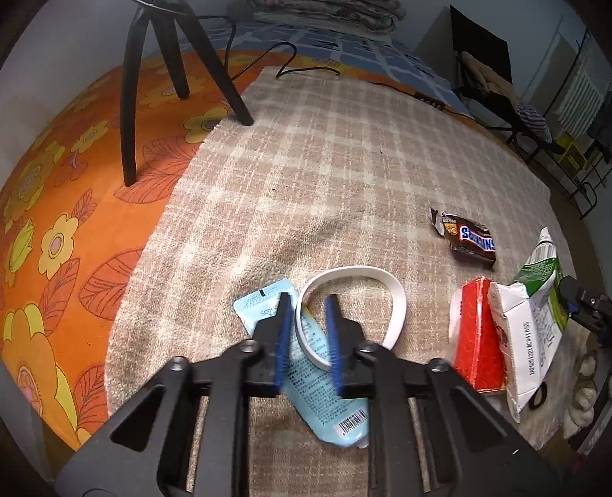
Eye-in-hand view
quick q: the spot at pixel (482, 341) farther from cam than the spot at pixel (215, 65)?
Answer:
No.
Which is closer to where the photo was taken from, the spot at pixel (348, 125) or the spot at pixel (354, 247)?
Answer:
The spot at pixel (354, 247).
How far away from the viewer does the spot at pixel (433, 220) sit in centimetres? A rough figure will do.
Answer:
17 centimetres.
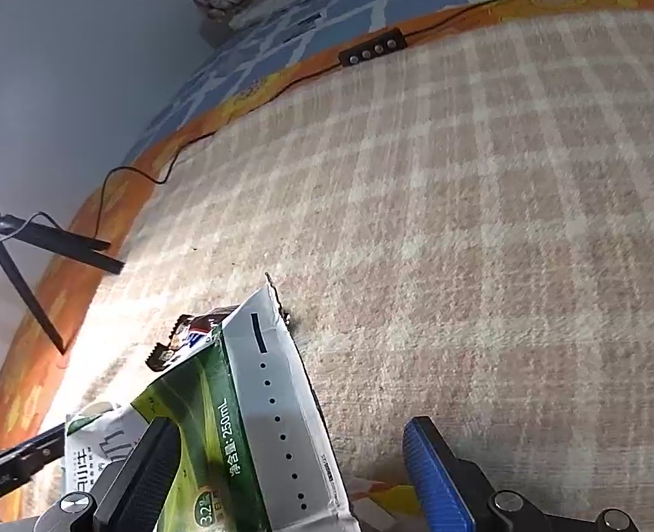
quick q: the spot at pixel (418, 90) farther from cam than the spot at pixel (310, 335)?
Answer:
Yes.
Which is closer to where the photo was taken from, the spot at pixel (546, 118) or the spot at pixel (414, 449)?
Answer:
The spot at pixel (414, 449).
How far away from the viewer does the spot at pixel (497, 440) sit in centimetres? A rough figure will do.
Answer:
12 centimetres.
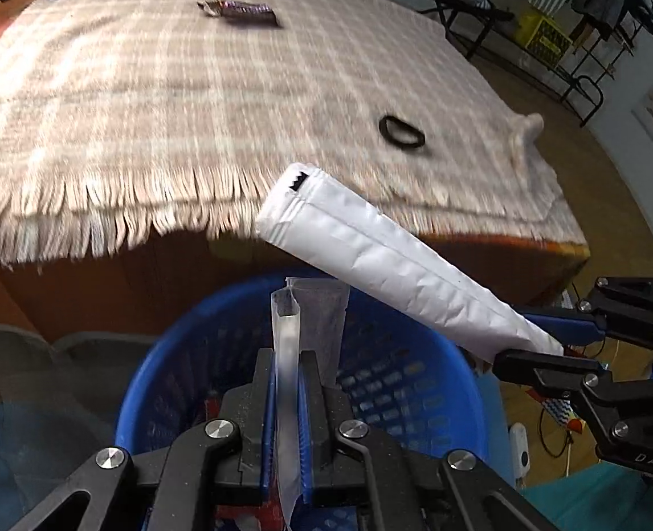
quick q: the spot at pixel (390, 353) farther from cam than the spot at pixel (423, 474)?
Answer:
Yes.
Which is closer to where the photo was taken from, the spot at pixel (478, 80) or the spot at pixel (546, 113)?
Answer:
The spot at pixel (478, 80).
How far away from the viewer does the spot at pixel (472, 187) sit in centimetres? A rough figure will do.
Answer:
28 centimetres.
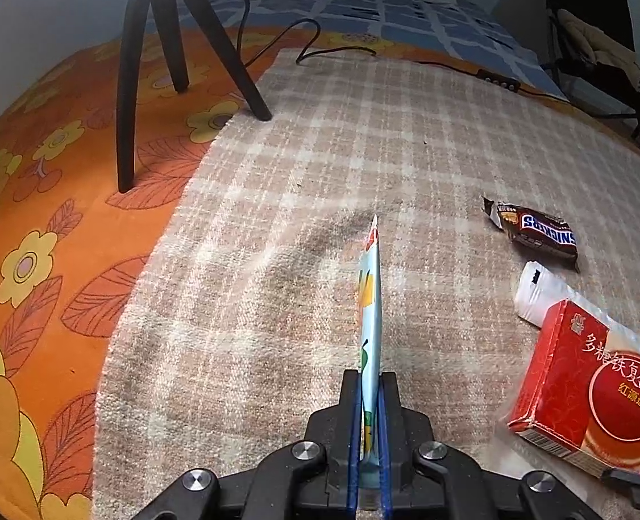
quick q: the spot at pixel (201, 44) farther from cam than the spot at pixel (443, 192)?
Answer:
Yes.
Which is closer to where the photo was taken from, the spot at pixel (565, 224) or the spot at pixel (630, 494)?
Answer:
The spot at pixel (630, 494).
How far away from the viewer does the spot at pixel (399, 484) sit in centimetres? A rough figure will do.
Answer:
6 centimetres.
